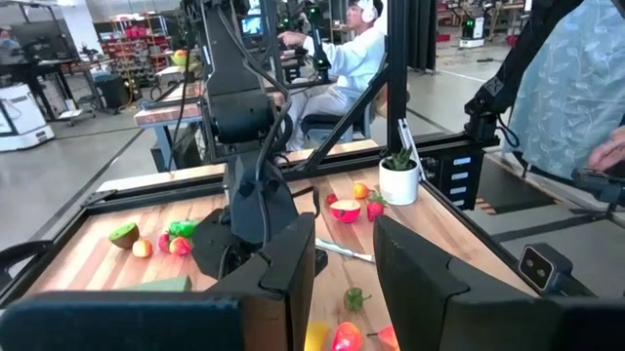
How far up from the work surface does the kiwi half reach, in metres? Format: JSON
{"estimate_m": 0.032}

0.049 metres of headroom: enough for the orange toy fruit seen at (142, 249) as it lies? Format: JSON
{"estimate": true}

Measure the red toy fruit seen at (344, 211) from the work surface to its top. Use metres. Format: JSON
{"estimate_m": 0.026}

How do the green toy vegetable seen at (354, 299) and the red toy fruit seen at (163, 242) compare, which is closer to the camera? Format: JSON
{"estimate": "green toy vegetable"}

